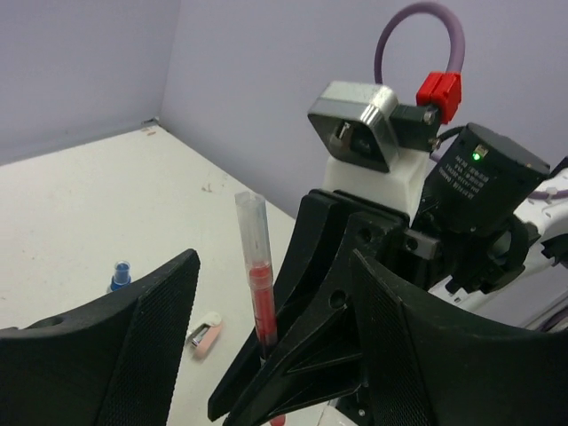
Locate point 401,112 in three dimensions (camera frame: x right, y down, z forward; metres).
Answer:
(0.051, -0.047, 0.156)

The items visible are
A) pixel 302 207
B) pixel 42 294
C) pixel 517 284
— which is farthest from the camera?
pixel 517 284

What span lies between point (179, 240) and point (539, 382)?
2.146 ft

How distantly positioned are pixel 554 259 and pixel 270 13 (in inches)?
26.52

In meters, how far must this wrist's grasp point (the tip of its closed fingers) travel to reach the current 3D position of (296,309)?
0.040

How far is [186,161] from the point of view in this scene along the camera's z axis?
853mm

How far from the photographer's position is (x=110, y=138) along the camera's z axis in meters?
0.804

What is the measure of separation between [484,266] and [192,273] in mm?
227

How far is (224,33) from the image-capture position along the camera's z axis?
785 millimetres

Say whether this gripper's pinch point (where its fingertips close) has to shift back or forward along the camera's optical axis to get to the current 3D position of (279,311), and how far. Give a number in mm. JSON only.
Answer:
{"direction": "forward", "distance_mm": 29}

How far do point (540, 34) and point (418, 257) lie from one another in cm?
58.0

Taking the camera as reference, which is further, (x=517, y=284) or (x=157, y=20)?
(x=157, y=20)

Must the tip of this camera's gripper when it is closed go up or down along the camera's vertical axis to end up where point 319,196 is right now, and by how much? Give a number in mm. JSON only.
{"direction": "up", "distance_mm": 35}

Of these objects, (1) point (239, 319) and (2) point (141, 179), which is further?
(2) point (141, 179)

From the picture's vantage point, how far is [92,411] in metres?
0.071

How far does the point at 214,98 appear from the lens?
86.7 cm

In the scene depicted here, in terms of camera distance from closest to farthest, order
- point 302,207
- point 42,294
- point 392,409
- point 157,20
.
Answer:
point 392,409, point 302,207, point 42,294, point 157,20

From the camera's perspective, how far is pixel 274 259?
2.333ft

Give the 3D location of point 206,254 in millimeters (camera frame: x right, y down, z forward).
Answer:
(-157, 73, 654)

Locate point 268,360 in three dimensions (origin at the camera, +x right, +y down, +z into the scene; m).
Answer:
(-0.010, 0.068, 0.161)

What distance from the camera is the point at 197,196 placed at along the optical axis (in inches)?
30.23

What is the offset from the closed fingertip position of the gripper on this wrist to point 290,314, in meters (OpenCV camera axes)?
(0.009, 0.026, 0.029)

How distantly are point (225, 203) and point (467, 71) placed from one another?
0.543 m

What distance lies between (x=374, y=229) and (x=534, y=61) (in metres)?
0.588

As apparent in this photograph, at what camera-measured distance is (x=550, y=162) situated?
1.962ft

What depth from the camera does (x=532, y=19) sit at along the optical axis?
0.535 metres

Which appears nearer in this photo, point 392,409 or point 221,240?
point 392,409
